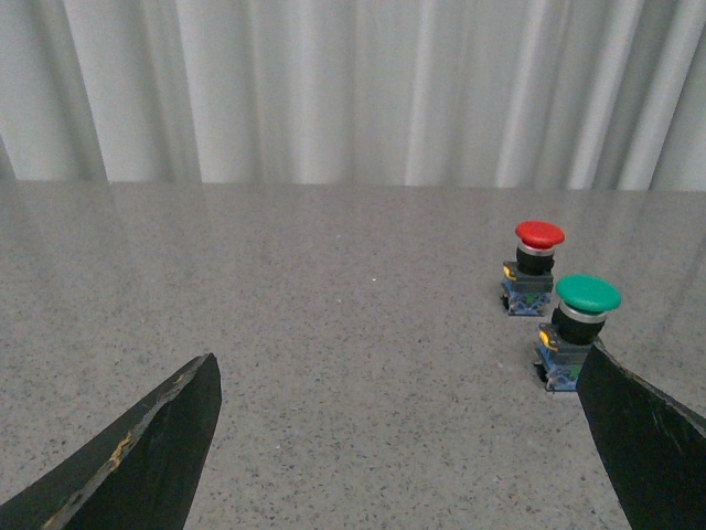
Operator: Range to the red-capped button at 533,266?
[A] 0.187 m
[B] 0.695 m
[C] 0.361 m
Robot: [C] 0.361 m
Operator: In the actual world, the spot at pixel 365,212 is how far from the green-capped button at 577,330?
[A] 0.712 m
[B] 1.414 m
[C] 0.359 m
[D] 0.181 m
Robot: [C] 0.359 m
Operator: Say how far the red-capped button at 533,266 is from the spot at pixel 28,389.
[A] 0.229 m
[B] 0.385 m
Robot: [B] 0.385 m
